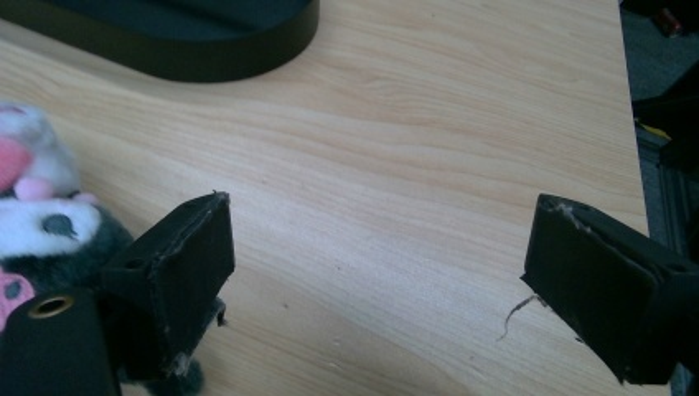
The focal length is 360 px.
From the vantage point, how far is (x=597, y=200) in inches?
8.11

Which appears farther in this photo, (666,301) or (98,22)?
(98,22)

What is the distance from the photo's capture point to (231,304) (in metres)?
0.152

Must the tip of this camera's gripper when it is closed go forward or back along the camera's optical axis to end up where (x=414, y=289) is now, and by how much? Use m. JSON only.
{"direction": "forward", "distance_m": 0.053}

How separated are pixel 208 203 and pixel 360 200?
0.350ft

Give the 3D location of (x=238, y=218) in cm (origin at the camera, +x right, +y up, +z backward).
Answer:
(-5.3, -1.0, -17.3)

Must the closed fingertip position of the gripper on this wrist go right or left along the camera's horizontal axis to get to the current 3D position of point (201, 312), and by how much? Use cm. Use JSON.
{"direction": "left", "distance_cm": 4.1}

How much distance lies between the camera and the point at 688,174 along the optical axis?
1013 millimetres

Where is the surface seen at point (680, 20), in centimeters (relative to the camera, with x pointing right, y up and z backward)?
(136.7, 73.1, -147.7)

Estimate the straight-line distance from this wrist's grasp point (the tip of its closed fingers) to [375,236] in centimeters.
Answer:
6.5

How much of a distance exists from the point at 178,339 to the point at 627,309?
8.5 cm

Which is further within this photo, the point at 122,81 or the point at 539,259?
the point at 122,81

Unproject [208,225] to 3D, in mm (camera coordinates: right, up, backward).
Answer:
(-32, -6, -82)

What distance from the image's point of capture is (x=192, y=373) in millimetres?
134

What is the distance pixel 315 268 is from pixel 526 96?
0.621 feet

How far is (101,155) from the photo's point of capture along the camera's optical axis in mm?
181

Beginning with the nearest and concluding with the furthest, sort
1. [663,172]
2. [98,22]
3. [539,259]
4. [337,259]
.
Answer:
[539,259] < [337,259] < [98,22] < [663,172]

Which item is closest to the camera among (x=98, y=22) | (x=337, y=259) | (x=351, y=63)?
(x=337, y=259)

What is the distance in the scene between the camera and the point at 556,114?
240mm

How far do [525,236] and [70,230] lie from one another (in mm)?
197

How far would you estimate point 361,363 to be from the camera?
5.77 inches

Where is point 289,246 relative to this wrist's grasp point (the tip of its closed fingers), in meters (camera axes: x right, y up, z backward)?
(-0.037, -0.016, -0.056)

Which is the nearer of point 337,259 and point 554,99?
point 337,259

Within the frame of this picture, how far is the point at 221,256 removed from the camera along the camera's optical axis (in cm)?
8.8

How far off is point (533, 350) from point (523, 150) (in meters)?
0.117

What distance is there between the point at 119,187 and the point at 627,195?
27.9 cm

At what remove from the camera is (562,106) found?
0.805ft
